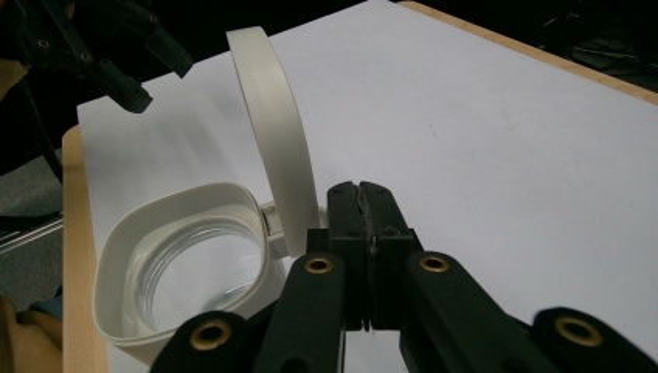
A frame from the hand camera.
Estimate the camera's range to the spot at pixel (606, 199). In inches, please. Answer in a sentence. Relative to the camera, the spot at pixel (606, 199) sits at a depth of 10.3 in.
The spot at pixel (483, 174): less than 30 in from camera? Yes
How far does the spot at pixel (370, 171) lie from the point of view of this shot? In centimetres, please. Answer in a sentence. Looking through the camera, the spot at pixel (370, 171) is about 30.8 cm away.
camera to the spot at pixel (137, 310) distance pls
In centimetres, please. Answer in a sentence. The camera is separated from the spot at pixel (137, 310) by 15.0 cm.
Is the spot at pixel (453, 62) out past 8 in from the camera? Yes
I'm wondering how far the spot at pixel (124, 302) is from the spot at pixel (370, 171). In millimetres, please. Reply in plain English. Straight-line distance, the spot at pixel (370, 171) to the spot at pixel (124, 302): 215 mm.
